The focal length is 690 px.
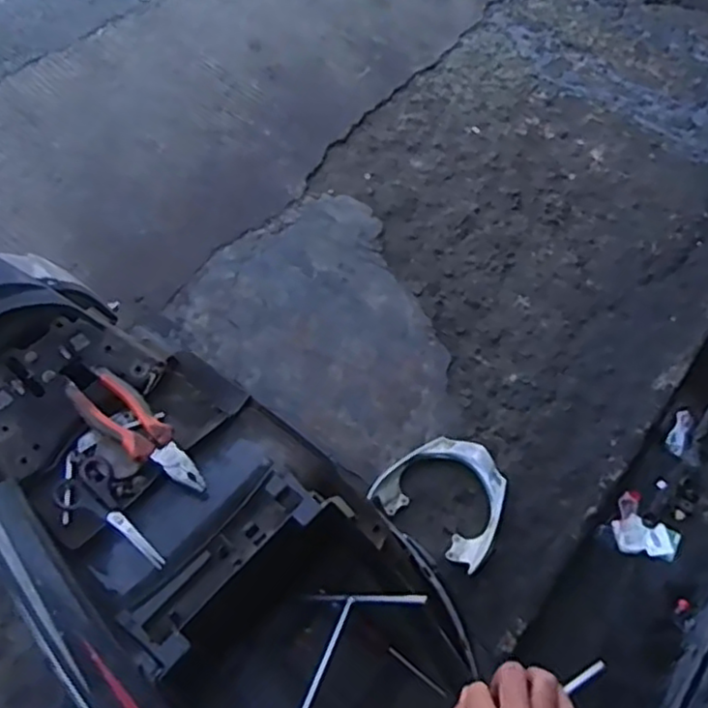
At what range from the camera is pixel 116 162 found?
6.176 feet

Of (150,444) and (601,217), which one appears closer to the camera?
(150,444)

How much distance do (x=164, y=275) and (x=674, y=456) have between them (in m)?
1.258

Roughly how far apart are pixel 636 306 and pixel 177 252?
3.776 ft

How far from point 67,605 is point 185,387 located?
0.252 metres

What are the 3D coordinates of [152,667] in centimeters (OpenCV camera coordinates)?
(-18.9, 29.4, 64.3)

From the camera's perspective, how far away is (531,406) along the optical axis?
1562mm

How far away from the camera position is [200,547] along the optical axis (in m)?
0.702

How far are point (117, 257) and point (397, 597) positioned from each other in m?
1.280

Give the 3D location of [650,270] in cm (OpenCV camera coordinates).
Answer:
(75.4, -21.3, 174.5)

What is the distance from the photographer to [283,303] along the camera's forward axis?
5.421 feet

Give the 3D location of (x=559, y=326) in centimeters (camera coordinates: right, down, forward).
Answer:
(50.1, -6.7, 167.1)

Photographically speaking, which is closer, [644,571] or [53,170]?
[644,571]

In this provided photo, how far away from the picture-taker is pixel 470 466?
57.45 inches

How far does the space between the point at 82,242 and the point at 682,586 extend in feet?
5.242

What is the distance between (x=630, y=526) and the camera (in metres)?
1.451

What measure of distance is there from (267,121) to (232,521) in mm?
1513

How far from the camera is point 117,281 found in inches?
65.39

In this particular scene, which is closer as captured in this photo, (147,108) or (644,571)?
(644,571)

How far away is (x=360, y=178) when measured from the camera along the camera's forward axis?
1.891 meters

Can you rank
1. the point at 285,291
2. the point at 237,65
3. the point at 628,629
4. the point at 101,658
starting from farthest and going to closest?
the point at 237,65
the point at 285,291
the point at 628,629
the point at 101,658

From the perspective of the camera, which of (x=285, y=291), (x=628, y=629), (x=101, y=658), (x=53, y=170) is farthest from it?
(x=53, y=170)

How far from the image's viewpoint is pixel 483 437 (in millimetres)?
1523
